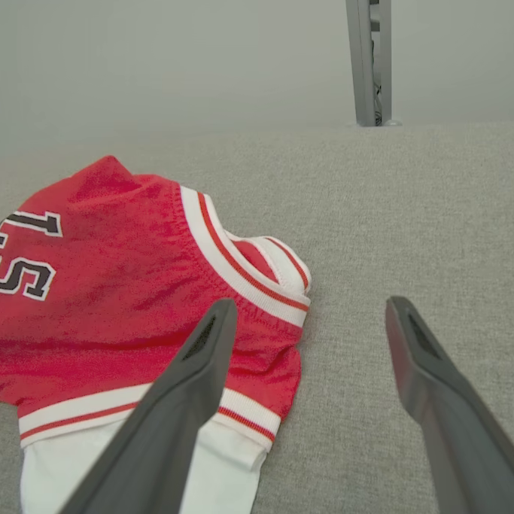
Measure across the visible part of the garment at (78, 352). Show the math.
True size ≈ 16.0 cm
Edge pixels: (21, 446), (181, 187)
Apparent size = √((181 - 21)² + (446 - 187)²) = 304 px
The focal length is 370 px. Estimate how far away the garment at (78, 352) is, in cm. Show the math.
Distance from the camera = focal length × true size / apparent size = 370 × 16.0 / 304 = 19.5 cm
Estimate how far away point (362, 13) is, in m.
0.577
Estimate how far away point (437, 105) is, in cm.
65.0
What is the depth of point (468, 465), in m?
0.061
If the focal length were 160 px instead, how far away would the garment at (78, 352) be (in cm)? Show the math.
Distance from the camera = focal length × true size / apparent size = 160 × 16.0 / 304 = 8.4 cm
